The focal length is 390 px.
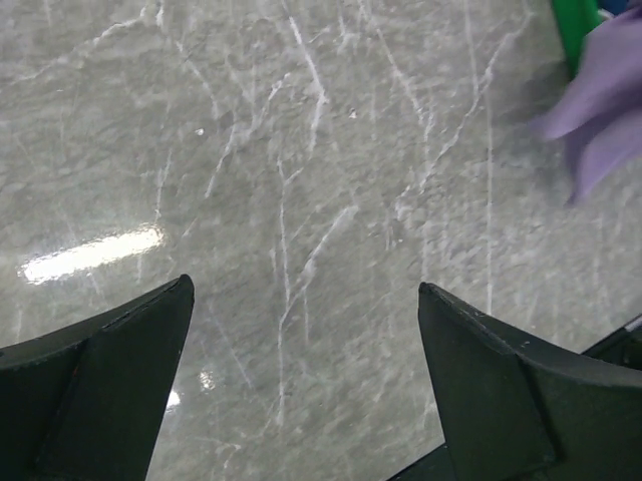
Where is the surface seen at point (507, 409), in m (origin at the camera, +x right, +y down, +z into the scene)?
(0.039, 0.035, 0.081)

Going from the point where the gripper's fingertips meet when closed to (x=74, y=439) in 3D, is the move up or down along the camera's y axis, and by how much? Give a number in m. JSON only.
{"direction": "down", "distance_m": 0.023}

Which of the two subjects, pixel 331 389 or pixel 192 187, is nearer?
pixel 192 187

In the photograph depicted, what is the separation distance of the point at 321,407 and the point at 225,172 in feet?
0.88

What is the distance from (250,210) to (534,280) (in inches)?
16.17

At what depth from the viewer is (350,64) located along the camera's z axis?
464 millimetres

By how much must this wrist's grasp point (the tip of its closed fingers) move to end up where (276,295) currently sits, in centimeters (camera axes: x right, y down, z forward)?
(-3.9, 3.7, 26.3)

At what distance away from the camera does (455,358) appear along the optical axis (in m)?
0.11

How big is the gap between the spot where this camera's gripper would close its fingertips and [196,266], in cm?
26.2

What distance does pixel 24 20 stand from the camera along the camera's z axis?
0.34 m

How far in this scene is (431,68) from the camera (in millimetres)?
509

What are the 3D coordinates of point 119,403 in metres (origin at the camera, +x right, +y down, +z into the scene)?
(-0.050, 0.040, 0.096)

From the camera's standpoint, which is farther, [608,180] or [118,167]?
[608,180]

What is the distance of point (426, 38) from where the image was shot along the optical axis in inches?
20.02

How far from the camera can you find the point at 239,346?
0.40 meters

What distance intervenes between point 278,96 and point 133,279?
24.1cm

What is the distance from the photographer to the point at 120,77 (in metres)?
0.37

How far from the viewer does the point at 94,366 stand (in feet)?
0.28

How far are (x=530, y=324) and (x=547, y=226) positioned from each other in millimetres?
144

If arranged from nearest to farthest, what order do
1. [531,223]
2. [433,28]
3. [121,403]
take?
[121,403]
[433,28]
[531,223]

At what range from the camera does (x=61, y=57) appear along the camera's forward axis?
35.3cm

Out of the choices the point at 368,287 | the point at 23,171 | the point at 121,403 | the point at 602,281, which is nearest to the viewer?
the point at 121,403

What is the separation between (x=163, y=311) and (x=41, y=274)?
0.951 feet

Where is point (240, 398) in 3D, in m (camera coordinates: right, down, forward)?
(-0.080, 0.156, 0.392)

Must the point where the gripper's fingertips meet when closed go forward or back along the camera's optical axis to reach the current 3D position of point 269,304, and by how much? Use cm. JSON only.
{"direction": "forward", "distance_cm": 26.0}

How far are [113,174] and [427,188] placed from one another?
353 millimetres

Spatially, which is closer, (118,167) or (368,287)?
(118,167)
